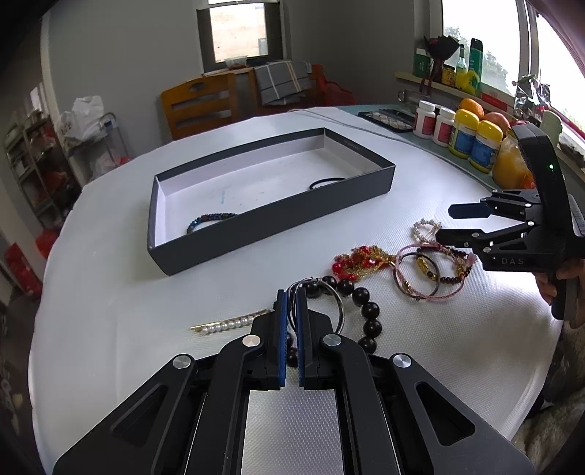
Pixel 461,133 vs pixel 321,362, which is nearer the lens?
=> pixel 321,362
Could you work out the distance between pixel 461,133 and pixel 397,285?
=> about 0.417 m
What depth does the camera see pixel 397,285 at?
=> about 0.183 m
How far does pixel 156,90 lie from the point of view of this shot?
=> about 0.839 m
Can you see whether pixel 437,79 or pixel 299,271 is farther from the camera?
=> pixel 437,79
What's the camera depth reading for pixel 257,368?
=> about 0.068 m
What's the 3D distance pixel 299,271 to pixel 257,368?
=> about 0.137 m
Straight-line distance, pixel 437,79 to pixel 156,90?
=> about 1.382 m
